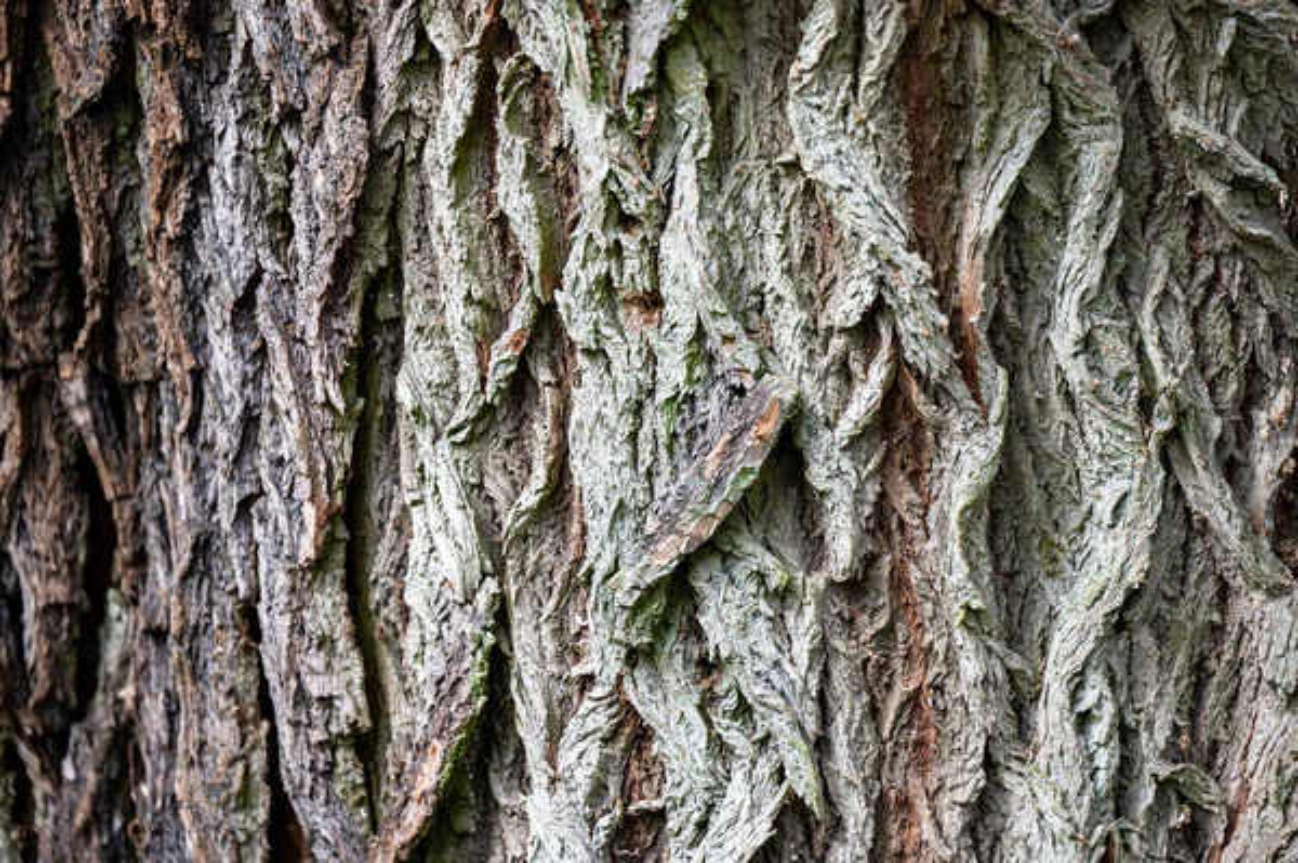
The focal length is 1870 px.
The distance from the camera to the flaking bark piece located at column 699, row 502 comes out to 29.7 inches.
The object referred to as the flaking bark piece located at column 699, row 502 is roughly 4.7 inches long.
